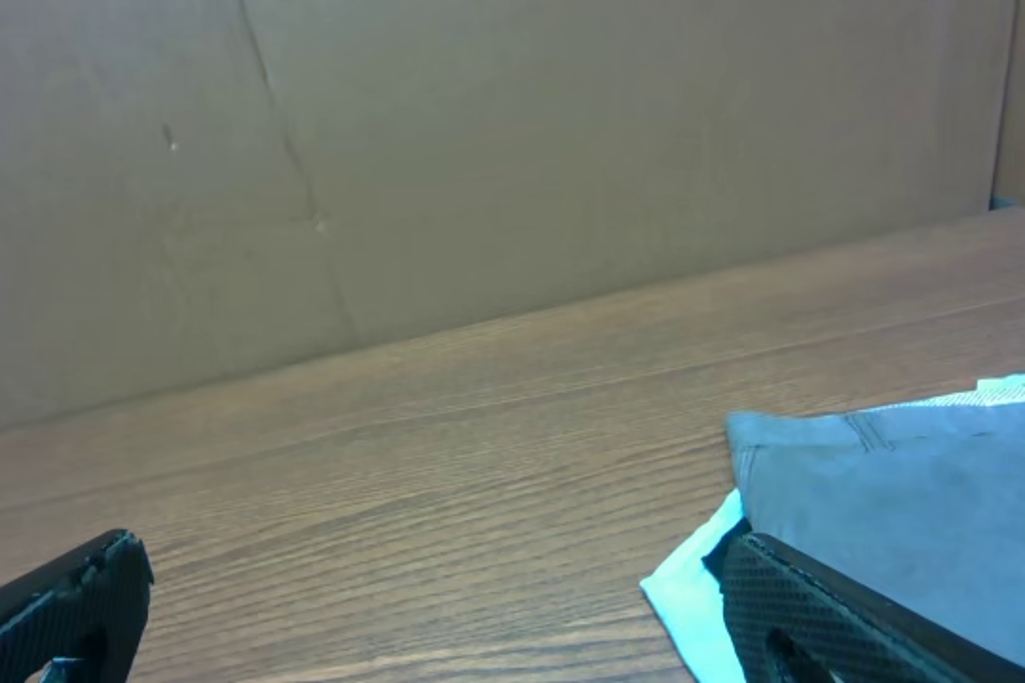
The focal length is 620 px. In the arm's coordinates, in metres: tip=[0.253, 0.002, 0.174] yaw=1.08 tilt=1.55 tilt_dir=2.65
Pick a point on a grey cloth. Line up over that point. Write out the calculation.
Grey cloth: at (898, 490)
Going straight down, the gripper lands: below the image
Offset right in the image ≈ 0.200 m
Offset up in the image ≈ 0.179 m
Image right, in the arm's axes = (cos(yaw), sin(yaw)) = (cos(1.08), sin(1.08)) = (0.471, 0.882)
Image up, in the arm's axes = (-sin(yaw), cos(yaw)) = (-0.882, 0.471)
Move = offset right × image right + offset up × image up = 0.200 × (0.471, 0.882) + 0.179 × (-0.882, 0.471) = (-0.064, 0.261) m
Goal = tip + move = (0.253, 0.002) + (-0.064, 0.261) = (0.189, 0.263) m
Length of the move = √((-0.064)² + 0.261²) = 0.269 m
Already lined up (within 0.02 m)? 0.269 ≥ 0.02, so no
